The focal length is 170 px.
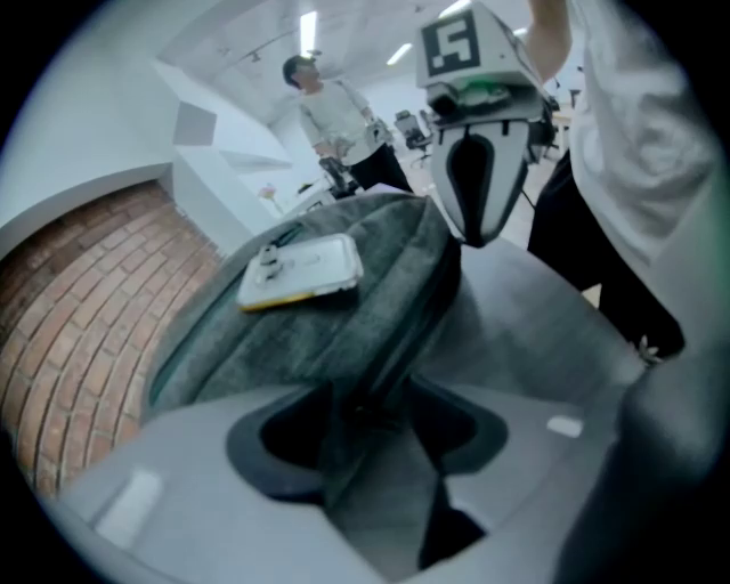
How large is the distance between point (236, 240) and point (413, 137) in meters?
3.553

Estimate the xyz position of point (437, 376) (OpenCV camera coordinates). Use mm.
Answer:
(59, 70, 128)

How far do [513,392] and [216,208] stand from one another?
43.06 inches

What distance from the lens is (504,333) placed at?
4.86 inches

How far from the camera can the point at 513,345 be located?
0.373 feet

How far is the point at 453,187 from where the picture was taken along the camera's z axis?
12.6 cm

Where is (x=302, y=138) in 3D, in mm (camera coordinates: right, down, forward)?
(-1462, -3572, 3023)

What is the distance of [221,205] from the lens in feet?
2.038

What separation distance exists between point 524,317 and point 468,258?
4.06 inches

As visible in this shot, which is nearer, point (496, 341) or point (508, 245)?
point (496, 341)

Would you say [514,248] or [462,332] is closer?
[462,332]

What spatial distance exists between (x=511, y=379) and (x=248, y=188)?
1.396 meters

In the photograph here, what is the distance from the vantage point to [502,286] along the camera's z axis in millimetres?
152

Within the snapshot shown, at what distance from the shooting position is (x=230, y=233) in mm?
713

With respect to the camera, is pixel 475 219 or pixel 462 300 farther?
pixel 462 300

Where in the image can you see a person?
(332, 115)

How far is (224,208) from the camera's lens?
24.88 inches

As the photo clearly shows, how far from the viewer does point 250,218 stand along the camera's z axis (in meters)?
0.788
